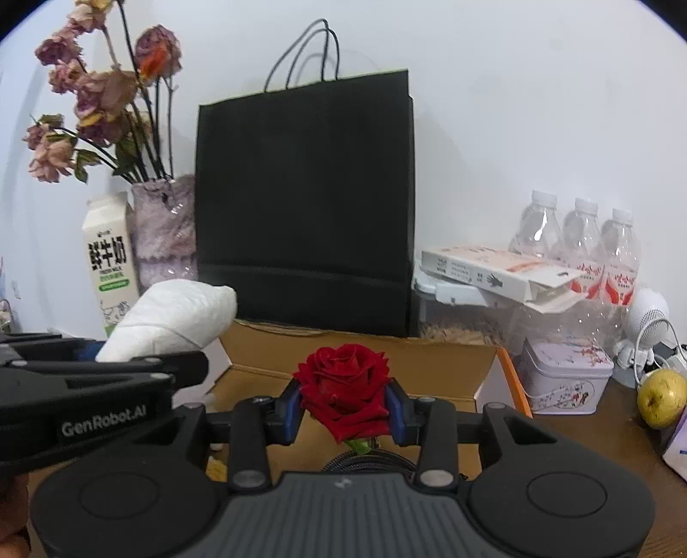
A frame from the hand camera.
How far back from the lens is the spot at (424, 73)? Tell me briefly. About 31.2 cm from the camera.
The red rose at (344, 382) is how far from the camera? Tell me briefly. Around 13.0 cm.
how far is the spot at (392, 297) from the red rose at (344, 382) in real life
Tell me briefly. Around 18.8 cm.
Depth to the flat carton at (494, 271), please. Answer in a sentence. Its depth is about 26.1 cm.
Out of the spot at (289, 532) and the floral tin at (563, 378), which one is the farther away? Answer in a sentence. The floral tin at (563, 378) is further.
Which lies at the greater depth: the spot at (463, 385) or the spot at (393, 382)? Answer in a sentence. The spot at (463, 385) sits farther back.
